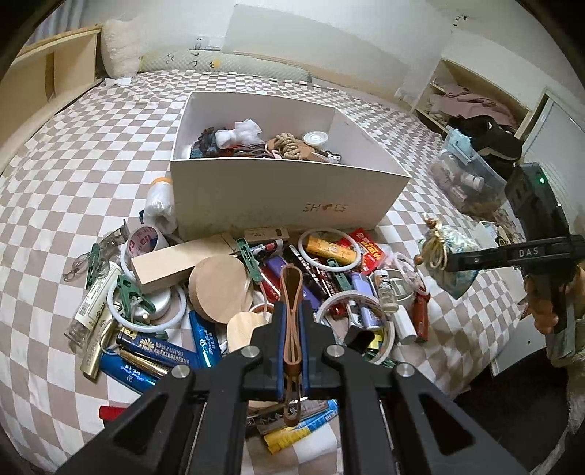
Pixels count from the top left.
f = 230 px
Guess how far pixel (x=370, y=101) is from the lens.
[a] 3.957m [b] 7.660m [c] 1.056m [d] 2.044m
c
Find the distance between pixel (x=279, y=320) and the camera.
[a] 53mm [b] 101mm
b
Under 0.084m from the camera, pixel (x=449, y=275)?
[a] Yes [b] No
b
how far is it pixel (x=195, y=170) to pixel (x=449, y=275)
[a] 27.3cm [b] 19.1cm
a
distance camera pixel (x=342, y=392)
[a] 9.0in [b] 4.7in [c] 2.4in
c
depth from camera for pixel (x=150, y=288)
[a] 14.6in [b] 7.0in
b
